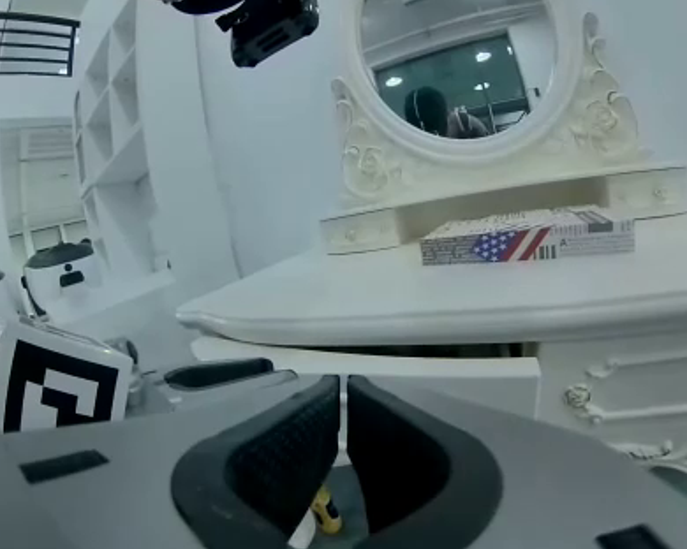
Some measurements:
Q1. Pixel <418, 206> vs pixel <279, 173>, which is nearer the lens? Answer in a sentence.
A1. In this photo, of pixel <418, 206> and pixel <279, 173>, the one closer to the camera is pixel <418, 206>.

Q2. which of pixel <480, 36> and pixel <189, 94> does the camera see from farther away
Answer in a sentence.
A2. As for pixel <480, 36> and pixel <189, 94>, the farther away is pixel <189, 94>.

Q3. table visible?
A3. Yep.

